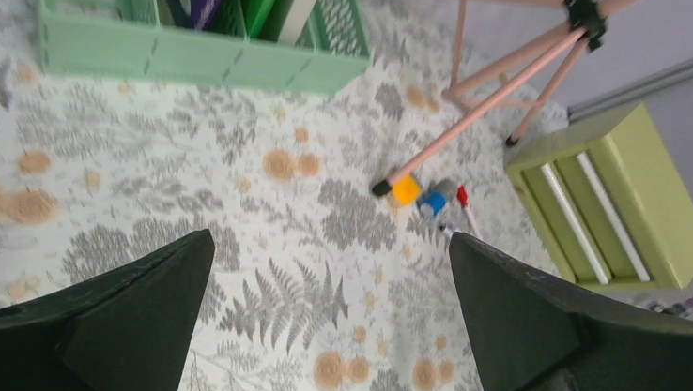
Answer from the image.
(1) What is the distance between the camera and the surface at x=604, y=161? Answer in mm. Digits only.
Solution: 629
(2) Distance to the surface at x=610, y=2 exceeds distance to the surface at x=227, y=368 by how much? Answer in mm. Digits only.
Solution: 62
(3) The surface at x=449, y=309 closer than the surface at x=242, y=53?
Solution: no
(4) which is nearer, the surface at x=205, y=176 or the surface at x=381, y=165
Solution: surface at x=205, y=176
